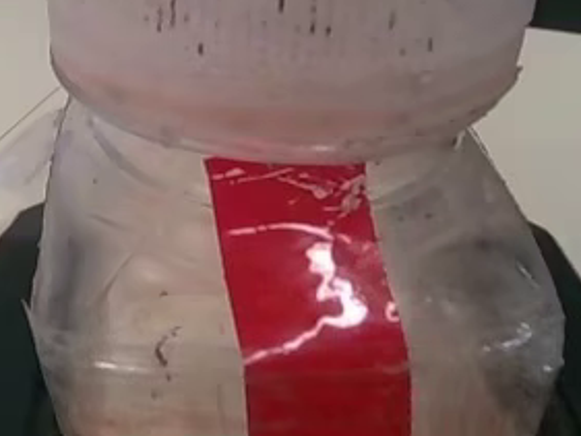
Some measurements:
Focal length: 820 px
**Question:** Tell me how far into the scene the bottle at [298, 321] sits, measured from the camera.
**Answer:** About 5.8 centimeters.

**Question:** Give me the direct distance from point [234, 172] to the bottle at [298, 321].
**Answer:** About 1.2 centimeters.

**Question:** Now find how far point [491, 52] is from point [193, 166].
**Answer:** About 2.3 centimeters.

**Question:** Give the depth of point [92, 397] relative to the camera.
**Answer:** About 6.0 centimeters.

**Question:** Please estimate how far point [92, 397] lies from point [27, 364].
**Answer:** About 0.7 centimeters.

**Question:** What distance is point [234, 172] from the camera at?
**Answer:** About 6.0 centimeters.

